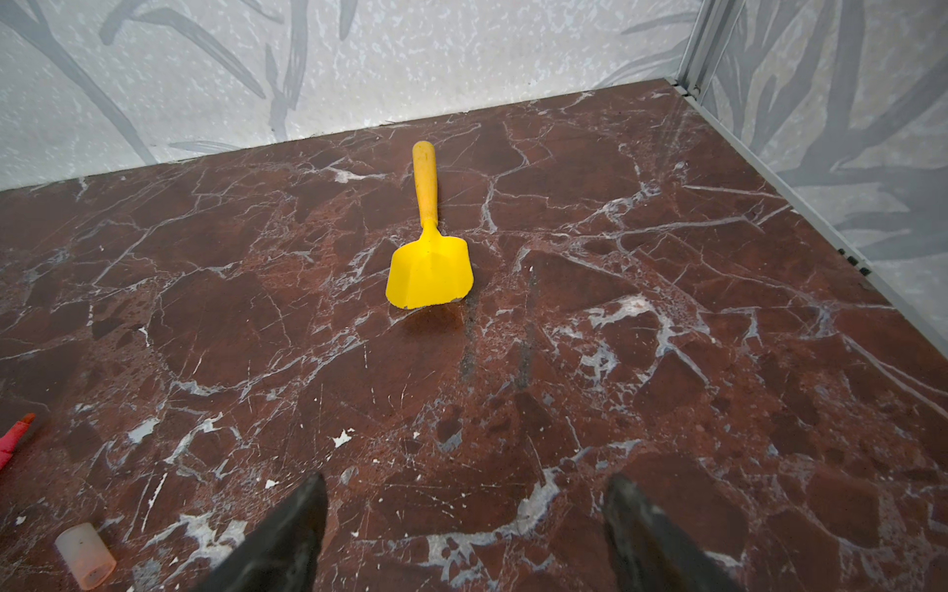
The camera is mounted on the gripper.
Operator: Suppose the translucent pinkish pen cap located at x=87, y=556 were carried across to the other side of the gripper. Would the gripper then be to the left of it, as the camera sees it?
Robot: Yes.
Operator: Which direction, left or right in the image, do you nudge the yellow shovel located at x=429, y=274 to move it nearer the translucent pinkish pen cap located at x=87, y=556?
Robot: Left.
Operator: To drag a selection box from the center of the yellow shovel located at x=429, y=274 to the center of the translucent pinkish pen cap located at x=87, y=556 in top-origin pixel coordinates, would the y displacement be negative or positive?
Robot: Positive.
